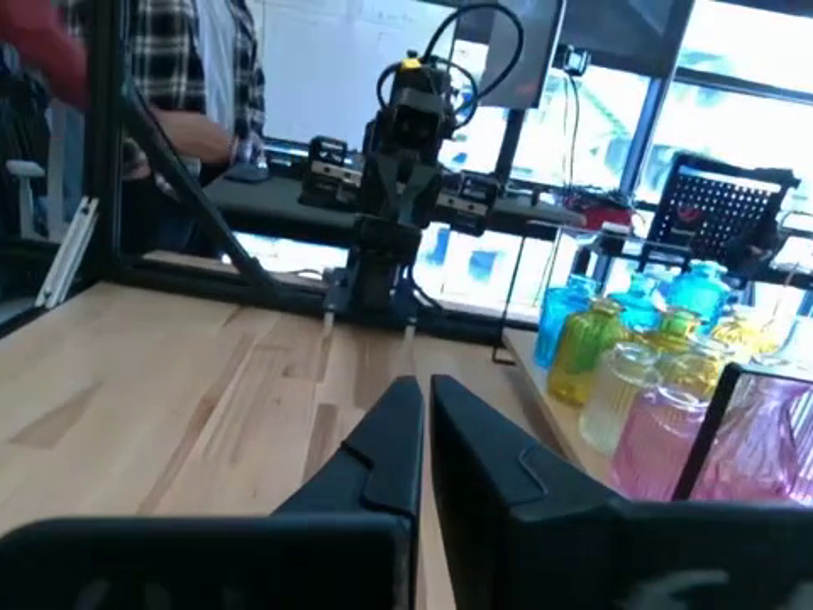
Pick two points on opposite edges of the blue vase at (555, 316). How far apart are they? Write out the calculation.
True span ≈ 9.3 cm
Endpoints: (535, 348), (583, 276)
Span in pixels = √((583 − 535)² + (348 − 276)²) = 87 px
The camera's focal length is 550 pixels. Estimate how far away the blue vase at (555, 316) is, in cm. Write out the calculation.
Distance = focal length × true span ÷ span in pixels = 550 × 9.3 ÷ 87 = 58.8 cm
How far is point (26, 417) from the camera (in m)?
0.42
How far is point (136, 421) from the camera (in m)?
0.45
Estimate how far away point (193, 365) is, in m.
0.55
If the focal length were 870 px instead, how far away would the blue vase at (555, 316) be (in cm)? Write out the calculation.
Distance = focal length × true span ÷ span in pixels = 870 × 9.3 ÷ 87 = 93.0 cm
